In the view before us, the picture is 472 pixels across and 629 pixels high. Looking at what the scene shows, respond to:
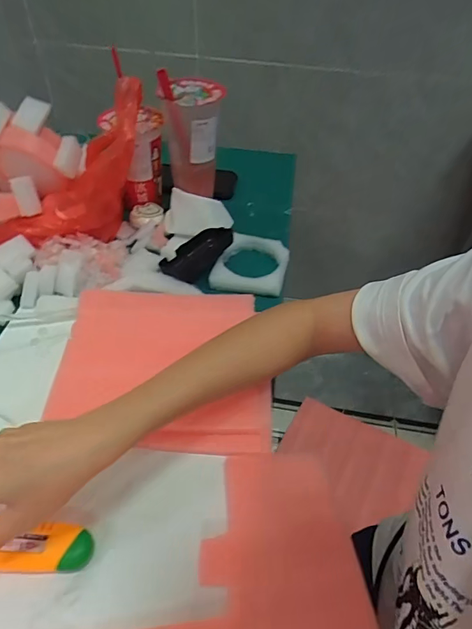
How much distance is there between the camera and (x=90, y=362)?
16.37 inches

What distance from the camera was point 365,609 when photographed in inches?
11.82

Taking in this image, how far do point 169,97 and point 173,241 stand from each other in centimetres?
18.2

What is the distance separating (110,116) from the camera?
558 mm

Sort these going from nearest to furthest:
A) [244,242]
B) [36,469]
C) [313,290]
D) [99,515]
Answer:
[36,469] → [99,515] → [244,242] → [313,290]

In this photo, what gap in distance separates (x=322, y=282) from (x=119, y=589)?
1.151m

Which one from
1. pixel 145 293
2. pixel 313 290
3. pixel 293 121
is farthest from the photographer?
pixel 313 290

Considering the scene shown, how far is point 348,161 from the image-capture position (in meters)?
1.286

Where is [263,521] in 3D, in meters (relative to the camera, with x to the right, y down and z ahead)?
(0.023, 0.170, 0.339)

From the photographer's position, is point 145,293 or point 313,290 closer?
point 145,293

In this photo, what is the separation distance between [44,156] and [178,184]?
0.195 metres

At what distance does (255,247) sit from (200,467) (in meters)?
0.325

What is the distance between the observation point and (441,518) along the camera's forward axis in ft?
0.869

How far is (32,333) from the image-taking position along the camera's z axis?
1.521 feet

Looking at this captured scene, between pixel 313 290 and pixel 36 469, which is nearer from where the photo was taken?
pixel 36 469

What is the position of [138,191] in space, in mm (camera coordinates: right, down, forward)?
(-145, -183, 614)

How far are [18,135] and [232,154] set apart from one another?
1.452ft

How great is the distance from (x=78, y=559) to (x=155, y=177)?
49.1 centimetres

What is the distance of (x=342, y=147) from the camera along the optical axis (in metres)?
1.234

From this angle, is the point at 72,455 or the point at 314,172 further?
the point at 314,172

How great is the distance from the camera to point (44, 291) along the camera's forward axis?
49.3 cm

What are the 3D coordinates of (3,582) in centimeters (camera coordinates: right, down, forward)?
(-17.2, 19.8, 30.6)

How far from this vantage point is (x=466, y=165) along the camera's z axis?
1.122 meters
